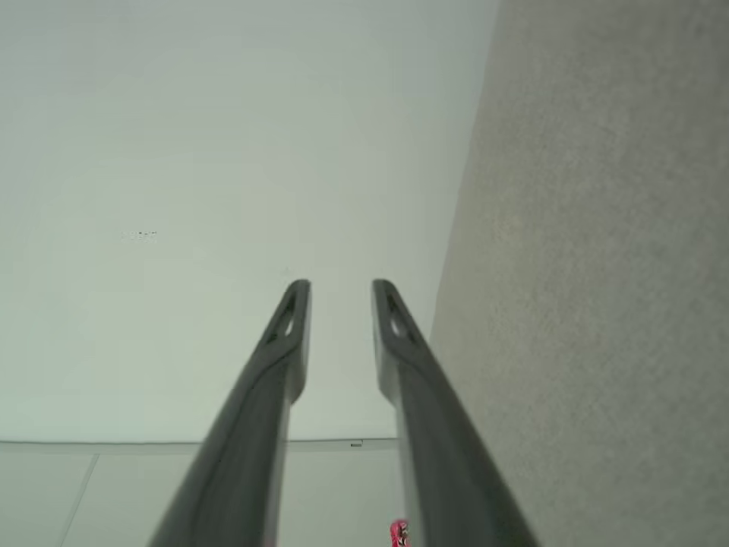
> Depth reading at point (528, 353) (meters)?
0.250 m
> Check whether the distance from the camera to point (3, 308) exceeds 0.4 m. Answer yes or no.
yes
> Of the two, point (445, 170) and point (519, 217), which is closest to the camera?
point (519, 217)
